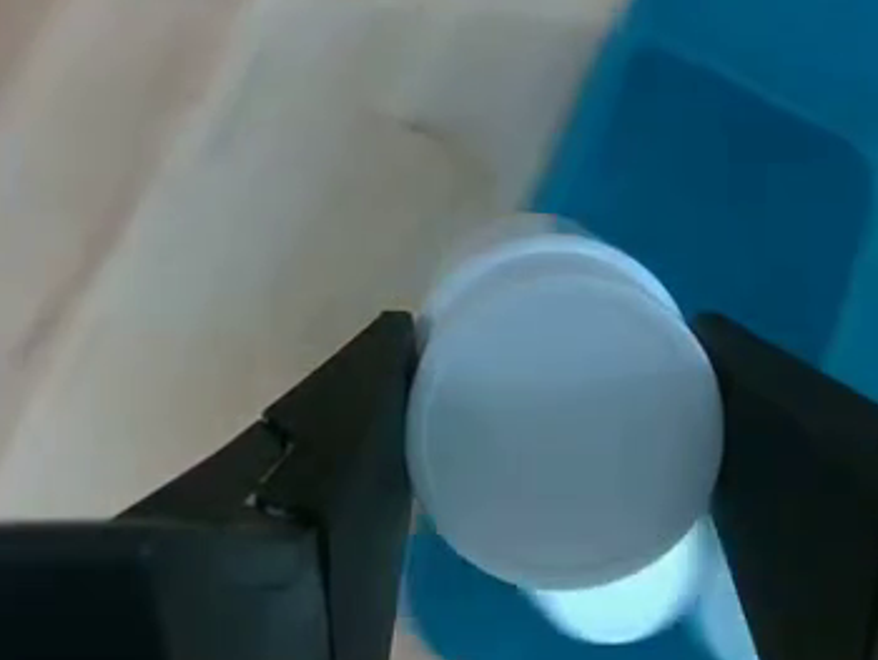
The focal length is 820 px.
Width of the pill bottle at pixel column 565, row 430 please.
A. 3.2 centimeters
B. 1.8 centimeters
A
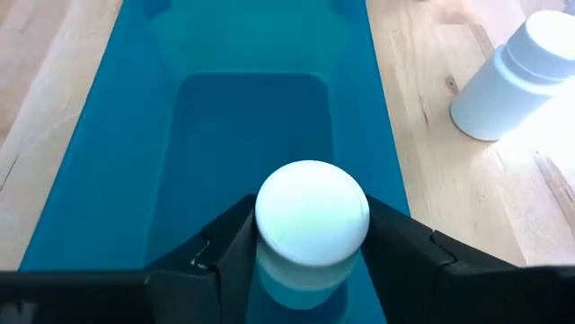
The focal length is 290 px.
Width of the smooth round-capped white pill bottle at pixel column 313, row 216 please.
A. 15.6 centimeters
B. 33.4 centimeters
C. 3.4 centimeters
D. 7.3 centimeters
C
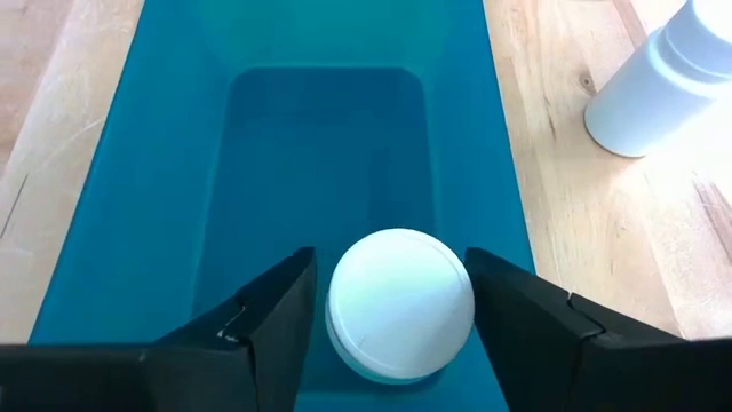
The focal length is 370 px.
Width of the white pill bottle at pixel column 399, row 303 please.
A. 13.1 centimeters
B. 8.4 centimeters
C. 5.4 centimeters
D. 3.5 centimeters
D
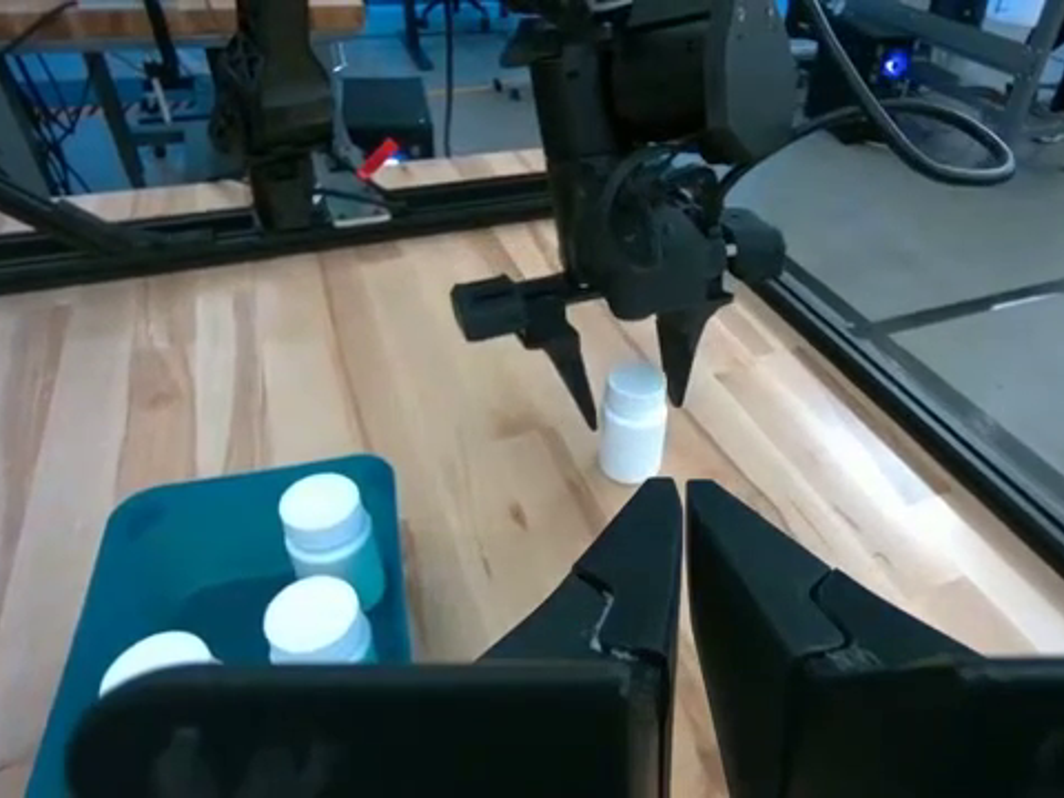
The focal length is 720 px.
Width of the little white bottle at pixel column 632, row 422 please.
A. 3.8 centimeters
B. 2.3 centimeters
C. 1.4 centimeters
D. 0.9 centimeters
A
